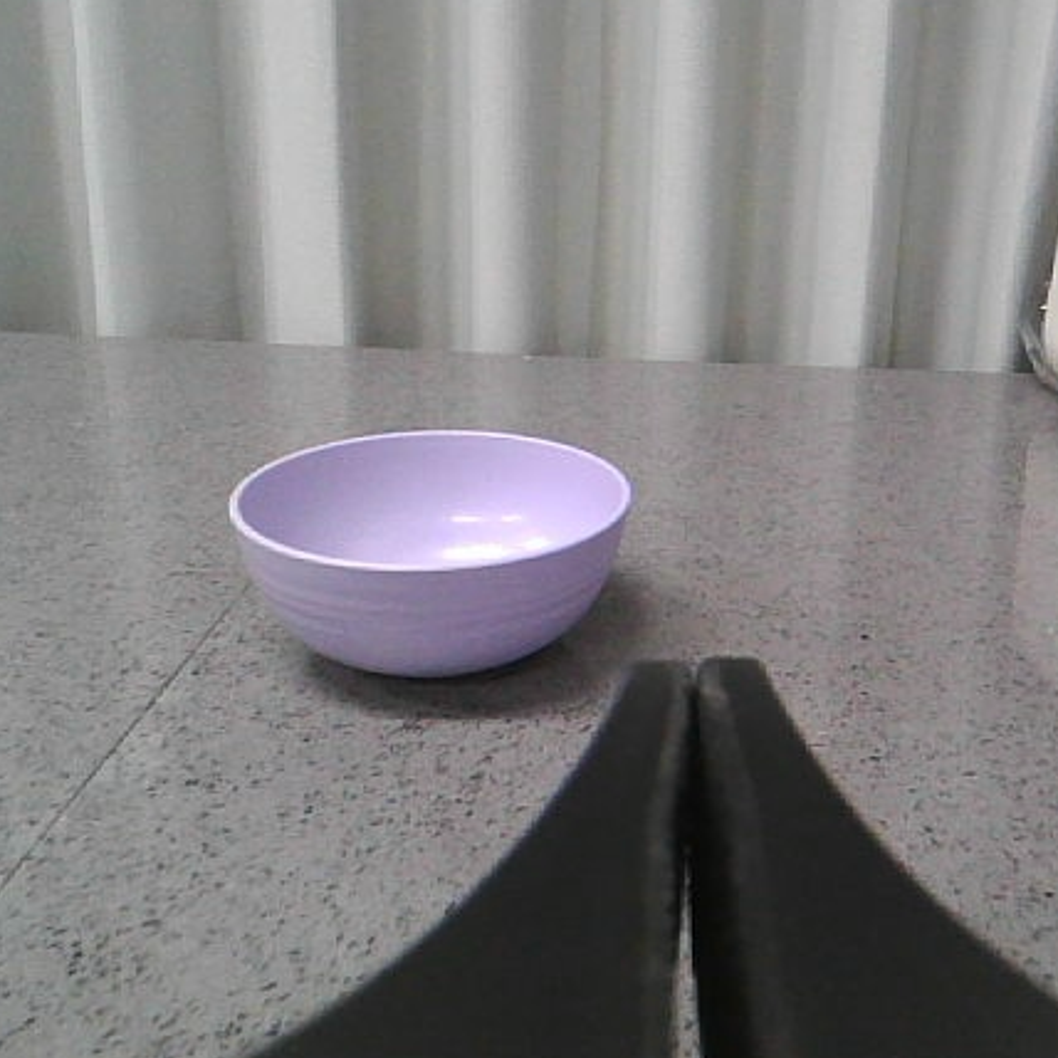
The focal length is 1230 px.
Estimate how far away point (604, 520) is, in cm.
45.0
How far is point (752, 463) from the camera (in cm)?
65.6
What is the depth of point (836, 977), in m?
0.068
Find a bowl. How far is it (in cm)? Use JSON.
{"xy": [433, 545], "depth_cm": 47.8}
